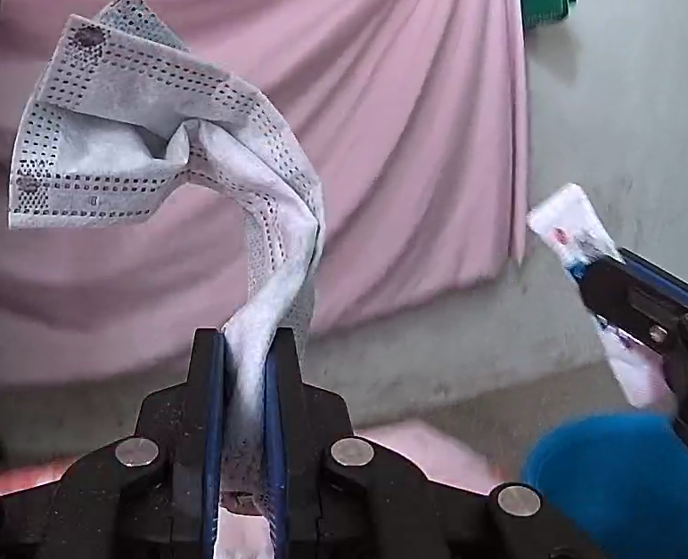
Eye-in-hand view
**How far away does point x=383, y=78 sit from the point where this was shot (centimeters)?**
Estimated at 113.0 cm.

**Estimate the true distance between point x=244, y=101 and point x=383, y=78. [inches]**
Close to 42.6 in.

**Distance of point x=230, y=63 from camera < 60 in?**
yes

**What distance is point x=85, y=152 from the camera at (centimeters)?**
Its depth is about 11.7 cm.

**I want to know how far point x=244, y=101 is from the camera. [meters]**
Somewhere near 0.126 m.

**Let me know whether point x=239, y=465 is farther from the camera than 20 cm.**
no

